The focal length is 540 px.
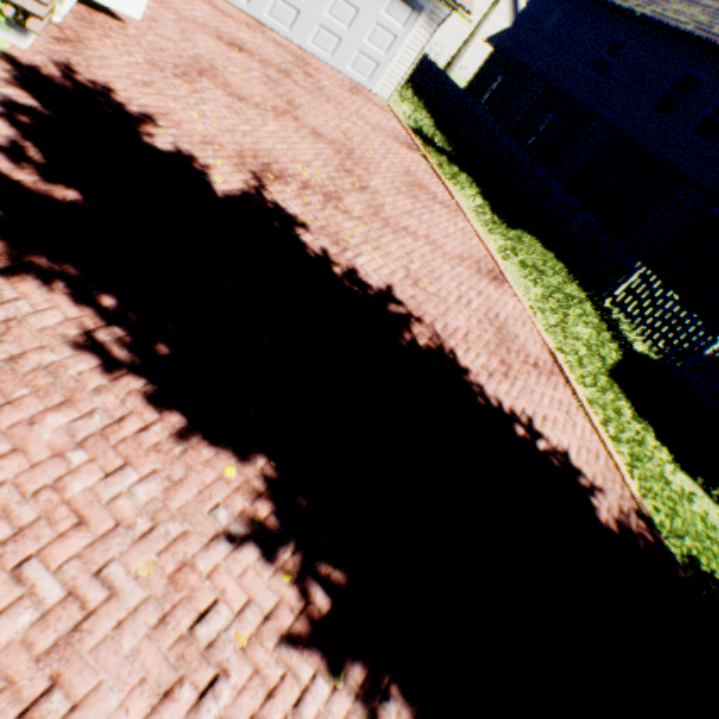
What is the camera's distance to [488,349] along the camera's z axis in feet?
29.2

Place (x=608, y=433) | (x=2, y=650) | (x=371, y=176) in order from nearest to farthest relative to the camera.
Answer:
(x=2, y=650) → (x=608, y=433) → (x=371, y=176)

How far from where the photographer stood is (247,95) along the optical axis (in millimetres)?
9801

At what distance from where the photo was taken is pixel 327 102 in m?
12.9

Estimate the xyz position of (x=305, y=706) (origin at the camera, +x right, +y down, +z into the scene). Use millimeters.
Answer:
(-389, 2313, 4000)

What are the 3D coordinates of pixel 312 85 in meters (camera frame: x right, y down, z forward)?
(-1.24, -7.14, 13.18)

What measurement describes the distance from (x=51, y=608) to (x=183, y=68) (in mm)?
8694

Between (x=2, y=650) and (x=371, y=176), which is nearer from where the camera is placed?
(x=2, y=650)

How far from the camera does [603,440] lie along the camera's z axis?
30.4 ft

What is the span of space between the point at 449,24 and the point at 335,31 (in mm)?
41187

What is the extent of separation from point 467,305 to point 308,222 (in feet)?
10.7

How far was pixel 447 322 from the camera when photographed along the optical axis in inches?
340

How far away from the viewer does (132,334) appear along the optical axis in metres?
4.74

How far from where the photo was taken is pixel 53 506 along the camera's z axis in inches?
142

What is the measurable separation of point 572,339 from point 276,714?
31.4ft

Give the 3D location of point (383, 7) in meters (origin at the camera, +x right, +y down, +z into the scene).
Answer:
(0.70, -10.50, 14.95)

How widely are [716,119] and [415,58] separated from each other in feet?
31.7

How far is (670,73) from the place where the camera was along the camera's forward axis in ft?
59.2

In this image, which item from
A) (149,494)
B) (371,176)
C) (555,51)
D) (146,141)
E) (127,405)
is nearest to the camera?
(149,494)

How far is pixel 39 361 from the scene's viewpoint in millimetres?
4063

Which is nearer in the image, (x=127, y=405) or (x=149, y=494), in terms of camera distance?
(x=149, y=494)

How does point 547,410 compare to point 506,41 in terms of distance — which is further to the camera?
point 506,41

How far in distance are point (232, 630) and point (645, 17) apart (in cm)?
2343
